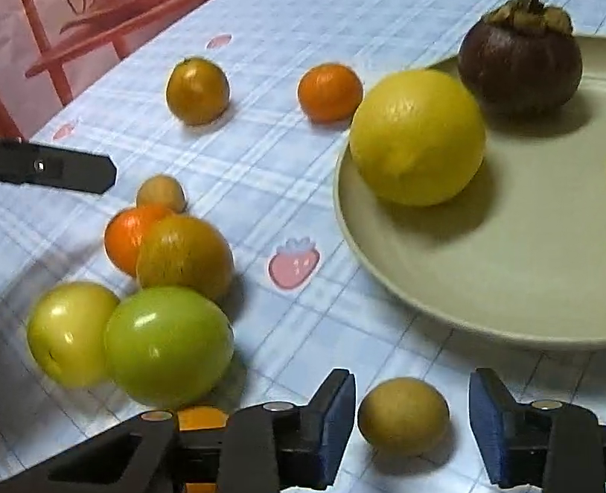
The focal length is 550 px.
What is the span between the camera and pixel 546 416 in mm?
88

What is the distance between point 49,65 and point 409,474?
913 mm

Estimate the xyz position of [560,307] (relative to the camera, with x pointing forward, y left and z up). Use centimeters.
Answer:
(17.9, -9.0, -2.2)

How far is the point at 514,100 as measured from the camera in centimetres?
23.4

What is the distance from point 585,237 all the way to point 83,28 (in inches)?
34.89

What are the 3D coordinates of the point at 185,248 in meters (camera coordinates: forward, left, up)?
(0.225, 0.049, -0.001)

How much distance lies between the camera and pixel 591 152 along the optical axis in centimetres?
22.3

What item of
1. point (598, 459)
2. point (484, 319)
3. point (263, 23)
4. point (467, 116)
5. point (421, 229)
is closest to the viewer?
point (598, 459)

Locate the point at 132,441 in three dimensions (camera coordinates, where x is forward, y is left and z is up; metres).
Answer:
(0.086, 0.030, -0.032)

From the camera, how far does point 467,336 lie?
0.193 meters

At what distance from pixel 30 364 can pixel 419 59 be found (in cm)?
29.4

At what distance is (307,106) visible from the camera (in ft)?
1.008

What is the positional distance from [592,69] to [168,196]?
0.232 m

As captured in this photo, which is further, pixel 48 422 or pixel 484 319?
pixel 48 422

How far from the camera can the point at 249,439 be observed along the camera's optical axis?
0.288 ft

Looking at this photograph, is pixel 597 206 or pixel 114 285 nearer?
pixel 597 206

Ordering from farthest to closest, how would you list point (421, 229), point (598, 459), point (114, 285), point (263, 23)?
point (263, 23)
point (114, 285)
point (421, 229)
point (598, 459)

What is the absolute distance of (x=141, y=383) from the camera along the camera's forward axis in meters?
0.185

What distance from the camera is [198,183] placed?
1.049 feet

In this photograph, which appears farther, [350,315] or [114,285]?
[114,285]

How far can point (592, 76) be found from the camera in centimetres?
25.1

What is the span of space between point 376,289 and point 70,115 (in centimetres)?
38.4

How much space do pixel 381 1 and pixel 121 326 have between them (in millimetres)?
354
